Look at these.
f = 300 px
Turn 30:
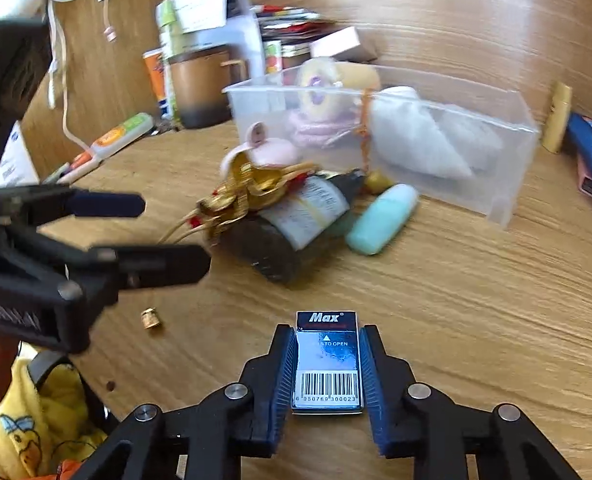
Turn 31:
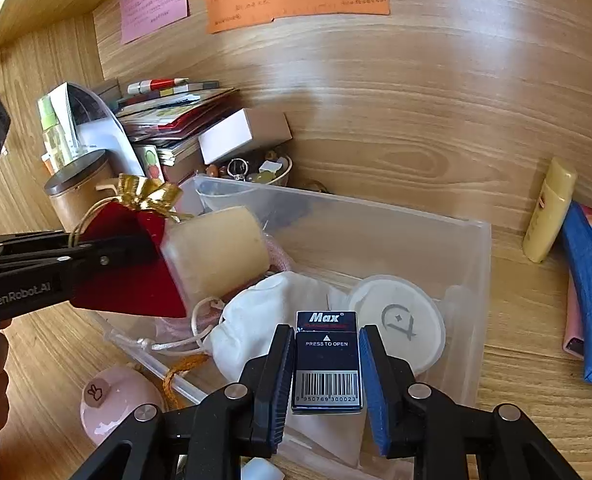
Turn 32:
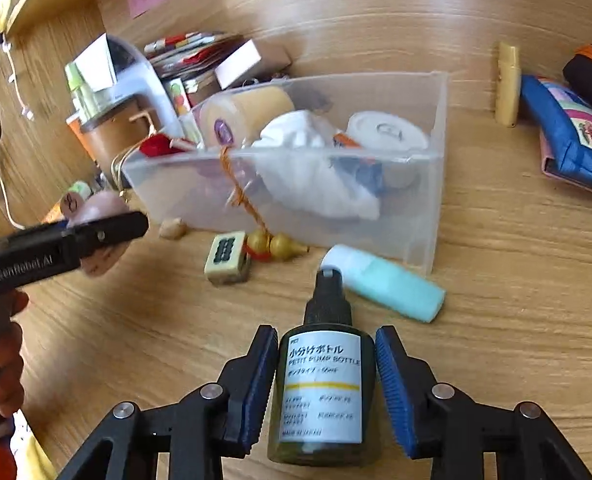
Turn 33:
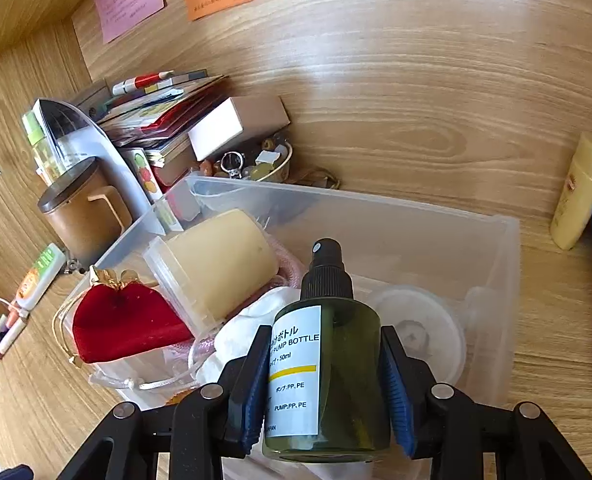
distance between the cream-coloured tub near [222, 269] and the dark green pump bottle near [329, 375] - 9.6 centimetres
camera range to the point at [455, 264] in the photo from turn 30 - 15.8 centimetres
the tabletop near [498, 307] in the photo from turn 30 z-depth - 13.0 centimetres
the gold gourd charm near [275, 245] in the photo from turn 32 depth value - 19.1 centimetres
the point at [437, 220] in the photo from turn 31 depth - 17.6 centimetres
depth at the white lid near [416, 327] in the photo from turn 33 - 13.5 centimetres
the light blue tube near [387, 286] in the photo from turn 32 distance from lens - 14.8 centimetres
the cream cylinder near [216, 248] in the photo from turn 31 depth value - 17.6 centimetres
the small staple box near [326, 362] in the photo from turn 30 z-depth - 10.7 centimetres
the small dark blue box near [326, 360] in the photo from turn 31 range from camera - 10.8 centimetres
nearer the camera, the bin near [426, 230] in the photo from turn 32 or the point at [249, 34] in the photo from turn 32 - the bin near [426, 230] in the photo from turn 32
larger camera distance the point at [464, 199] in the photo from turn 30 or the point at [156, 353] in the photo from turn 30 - the point at [464, 199] in the photo from turn 30
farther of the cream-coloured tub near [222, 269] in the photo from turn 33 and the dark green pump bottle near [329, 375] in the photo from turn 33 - the cream-coloured tub
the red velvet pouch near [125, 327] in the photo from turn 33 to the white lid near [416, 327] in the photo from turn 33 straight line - 16.3 centimetres
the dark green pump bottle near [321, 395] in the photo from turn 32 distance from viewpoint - 7.8 centimetres
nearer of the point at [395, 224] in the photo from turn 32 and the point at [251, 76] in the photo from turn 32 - the point at [395, 224] in the photo from turn 32
